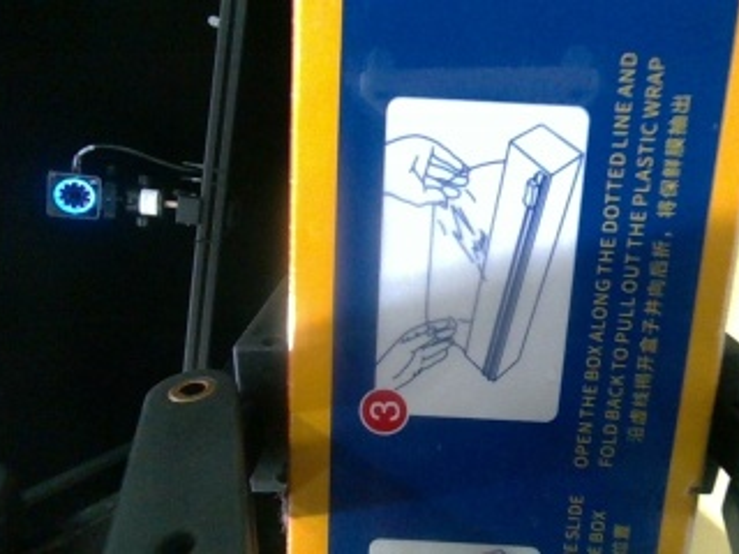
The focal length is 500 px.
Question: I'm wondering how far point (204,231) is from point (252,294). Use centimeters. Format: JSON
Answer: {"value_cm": 14.0}

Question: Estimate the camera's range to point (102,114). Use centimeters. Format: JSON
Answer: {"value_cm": 83.1}

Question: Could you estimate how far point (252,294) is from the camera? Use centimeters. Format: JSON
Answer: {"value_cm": 94.1}

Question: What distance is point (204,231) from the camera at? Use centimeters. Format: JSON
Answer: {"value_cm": 88.9}

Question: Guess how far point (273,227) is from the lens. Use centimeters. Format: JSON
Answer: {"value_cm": 93.5}

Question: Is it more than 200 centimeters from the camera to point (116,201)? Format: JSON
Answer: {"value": false}

